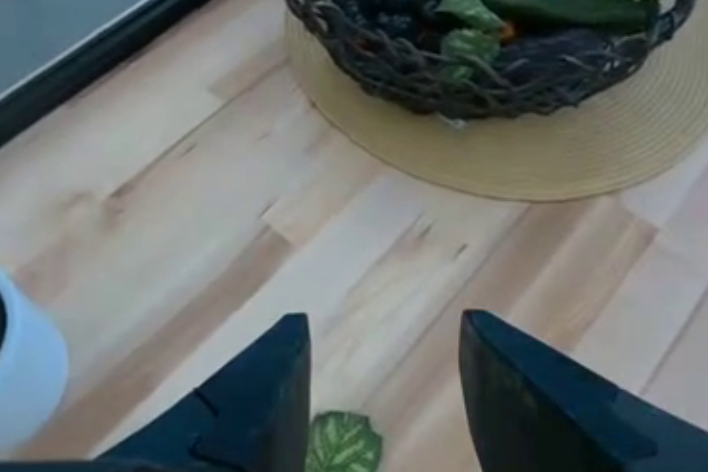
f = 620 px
Fingertips to the small green leaf @ (336, 455): how far, in cm? Return JSON. -> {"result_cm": 25.4}
